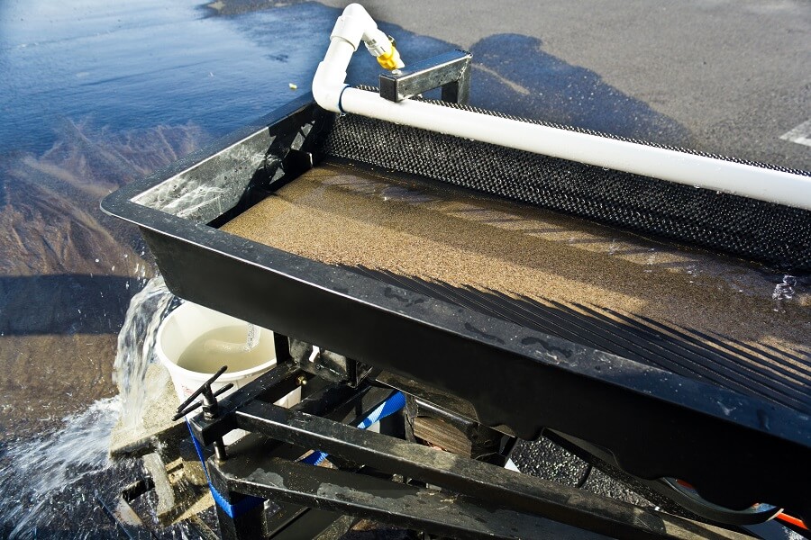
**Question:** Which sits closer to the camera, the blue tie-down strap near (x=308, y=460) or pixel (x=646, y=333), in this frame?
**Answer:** pixel (x=646, y=333)

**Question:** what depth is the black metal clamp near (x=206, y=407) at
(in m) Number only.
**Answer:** 1.57

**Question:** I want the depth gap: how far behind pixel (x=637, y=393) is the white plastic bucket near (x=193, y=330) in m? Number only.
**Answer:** 0.91

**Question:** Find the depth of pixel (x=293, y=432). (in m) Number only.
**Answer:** 1.57

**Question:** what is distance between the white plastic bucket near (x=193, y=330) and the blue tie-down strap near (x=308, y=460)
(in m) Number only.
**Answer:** 0.49

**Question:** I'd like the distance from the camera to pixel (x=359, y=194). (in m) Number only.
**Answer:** 1.92

